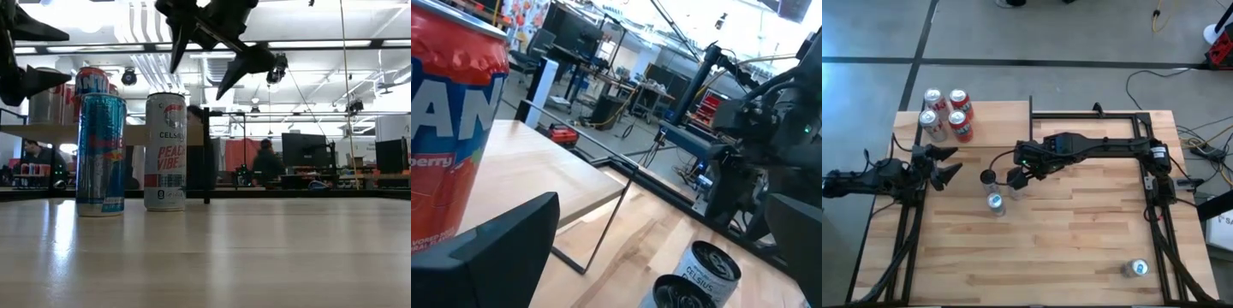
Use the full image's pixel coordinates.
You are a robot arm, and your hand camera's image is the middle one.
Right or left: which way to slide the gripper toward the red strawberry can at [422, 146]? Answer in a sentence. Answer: I'm going with left.
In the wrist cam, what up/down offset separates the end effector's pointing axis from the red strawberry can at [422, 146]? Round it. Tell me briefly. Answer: Looks like 0.02 m up.
